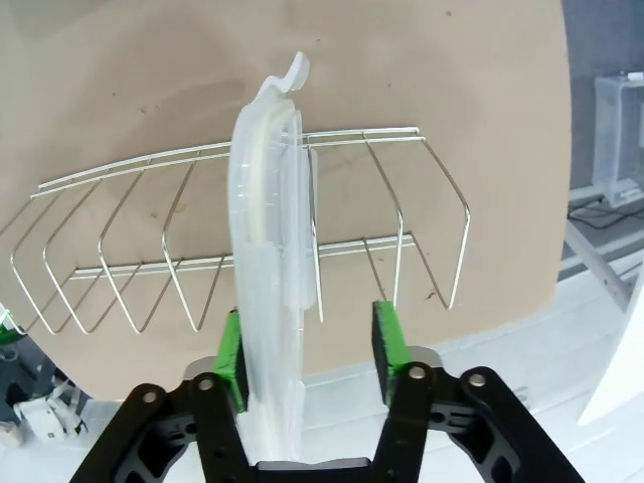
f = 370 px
distance from camera to pixel (313,453):
1.41 m
distance from camera to pixel (190,393):
0.09 m
distance from camera to pixel (58,177):
0.24 m
distance from camera to pixel (351,352):
0.34 m
distance from camera to pixel (196,301):
0.30 m
distance from camera to pixel (593,149):
1.13 m
true distance pixel (537,24) to pixel (351,352):
0.32 m
